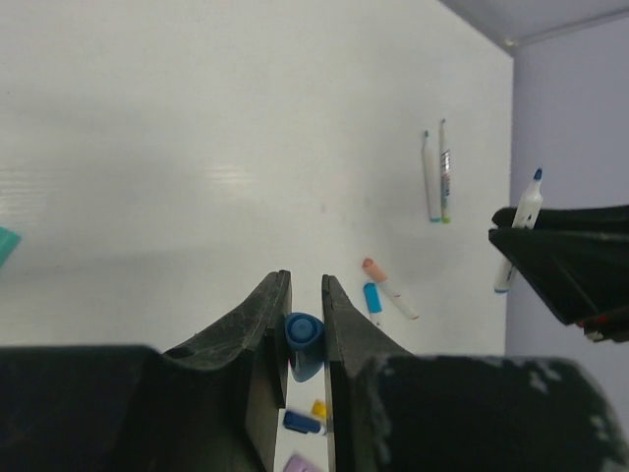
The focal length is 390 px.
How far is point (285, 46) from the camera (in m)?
0.29
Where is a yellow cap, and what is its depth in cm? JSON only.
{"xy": [317, 410], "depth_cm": 34.1}
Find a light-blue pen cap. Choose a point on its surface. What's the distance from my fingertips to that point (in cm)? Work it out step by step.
Where the fingertips would meet: at (306, 281), depth ~ 15.0 cm
Light-blue pen cap: at (374, 307), depth ~ 38.8 cm
Forward = object depth - fingertip depth = 38.8 - 15.0 = 23.8 cm
Right of the fingertips ~ 6.1 cm
Down from the fingertips ~ 5.2 cm
Total distance = sqrt(forward**2 + right**2 + down**2) = sqrt(23.8**2 + 6.1**2 + 5.2**2) = 25.1 cm
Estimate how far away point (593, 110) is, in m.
0.65
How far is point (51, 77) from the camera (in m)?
0.18
